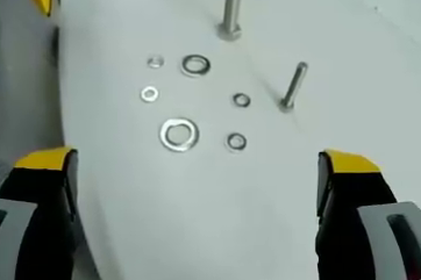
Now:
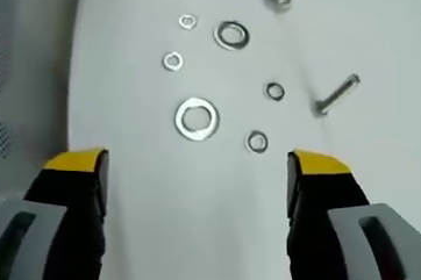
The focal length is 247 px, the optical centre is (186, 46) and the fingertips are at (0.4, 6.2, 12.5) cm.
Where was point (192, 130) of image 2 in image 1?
[177, 143]
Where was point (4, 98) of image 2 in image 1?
[2, 141]
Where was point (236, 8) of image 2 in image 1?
[194, 44]
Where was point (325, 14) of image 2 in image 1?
[272, 32]
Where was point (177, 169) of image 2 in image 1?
[170, 177]
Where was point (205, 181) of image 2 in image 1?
[195, 183]
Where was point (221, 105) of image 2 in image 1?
[198, 119]
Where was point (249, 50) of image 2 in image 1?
[212, 73]
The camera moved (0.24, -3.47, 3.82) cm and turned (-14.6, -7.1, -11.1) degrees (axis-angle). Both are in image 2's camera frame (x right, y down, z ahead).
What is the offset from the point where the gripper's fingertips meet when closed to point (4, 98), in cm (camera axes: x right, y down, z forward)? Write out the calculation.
Match in image 1: (2, 141)
Lens distortion: too large to triangulate
Estimated depth ≈ 15.8 cm
Right of the camera ≈ -14.9 cm
Down from the camera ≈ 4.2 cm
Offset = (right, down, depth) − fingertips = (-14.9, 4.2, 15.8) − (0.4, 6.2, 12.5) = (-15.3, -2.0, 3.3) cm
Between the fingers? no
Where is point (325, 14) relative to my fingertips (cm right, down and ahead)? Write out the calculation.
Match in image 1: (272, 32)
Lens distortion: too large to triangulate
Estimated depth ≈ 27.3 cm
Right of the camera ≈ 17.2 cm
Down from the camera ≈ -4.0 cm
Offset = (right, down, depth) − fingertips = (17.2, -4.0, 27.3) − (0.4, 6.2, 12.5) = (16.8, -10.2, 14.8) cm
Between the fingers? no
